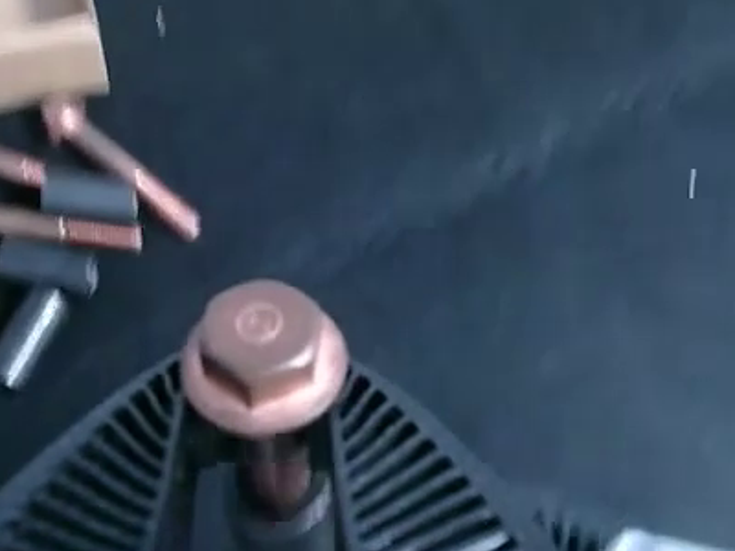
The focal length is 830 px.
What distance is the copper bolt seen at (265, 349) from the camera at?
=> 112mm
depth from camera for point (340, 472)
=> 100mm
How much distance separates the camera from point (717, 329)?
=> 351mm
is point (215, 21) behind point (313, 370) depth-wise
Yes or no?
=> yes
